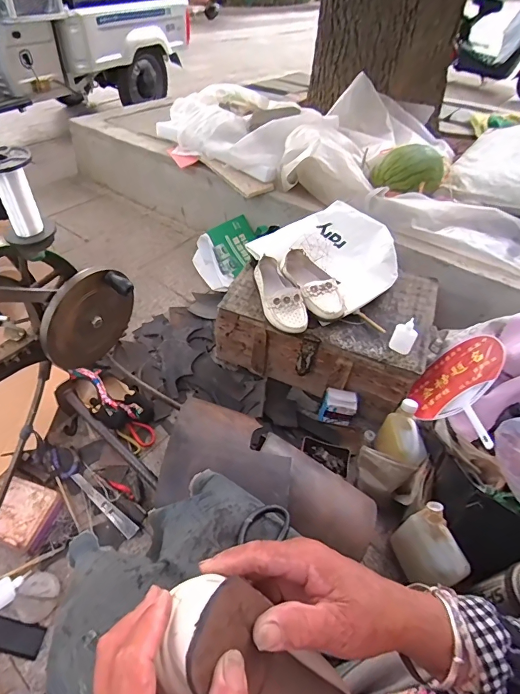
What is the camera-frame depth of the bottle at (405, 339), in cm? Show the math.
Opposite edges: (412, 317), (396, 352)
True size across the line of sight ~ 8.0 cm
Size in pixels = sqrt((412 - 396)**2 + (352 - 317)**2) = 38 px
Focal length ~ 390 px
Depth = focal length * true size / size in pixels = 390 * 8.0 / 38 = 82.1 cm
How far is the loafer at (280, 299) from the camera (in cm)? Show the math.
Opposite edges: (264, 256), (294, 334)
True size across the line of sight ~ 19.8 cm
Size in pixels = sqrt((294 - 264)**2 + (334 - 256)**2) = 84 px
Depth = focal length * true size / size in pixels = 390 * 19.8 / 84 = 91.9 cm
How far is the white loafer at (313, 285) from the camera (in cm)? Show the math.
Opposite edges: (290, 249), (338, 318)
True size across the line of sight ~ 19.9 cm
Size in pixels = sqrt((338 - 290)**2 + (318 - 249)**2) = 84 px
Depth = focal length * true size / size in pixels = 390 * 19.9 / 84 = 92.4 cm
